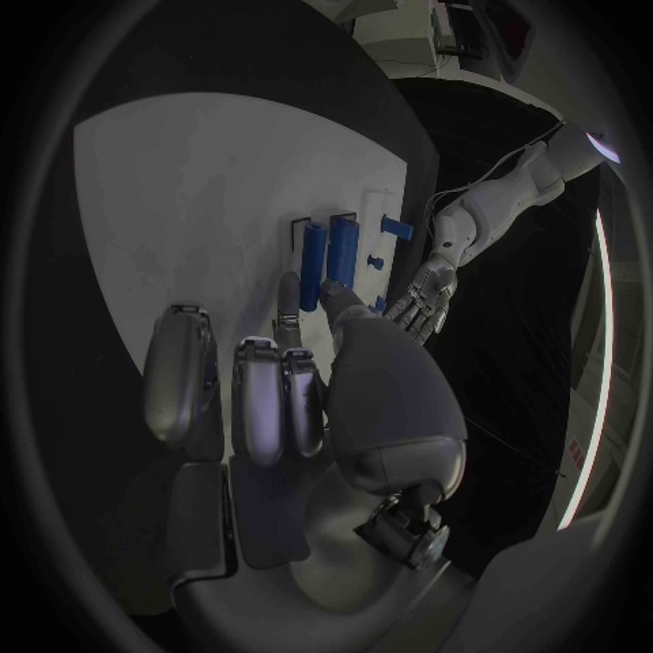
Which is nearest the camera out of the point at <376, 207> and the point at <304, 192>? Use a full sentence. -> Between the point at <376, 207> and the point at <304, 192>, the one closer to the camera is the point at <304, 192>.
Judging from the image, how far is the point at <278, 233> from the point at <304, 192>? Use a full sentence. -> The estimated distance from the point at <304, 192> to the point at <278, 233> is 3.6cm.
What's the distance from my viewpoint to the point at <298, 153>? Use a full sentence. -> By my estimate, the point at <298, 153> is 11.4cm from the camera.
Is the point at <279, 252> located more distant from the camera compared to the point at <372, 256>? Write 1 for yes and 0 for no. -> 0
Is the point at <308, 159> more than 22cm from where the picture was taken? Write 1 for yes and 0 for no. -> 0
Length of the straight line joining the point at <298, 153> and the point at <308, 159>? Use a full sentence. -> distance from the point at <298, 153> to the point at <308, 159> is roughly 1.1cm
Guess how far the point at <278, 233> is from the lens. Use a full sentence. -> The z-distance from the camera to the point at <278, 233> is 12.8cm.
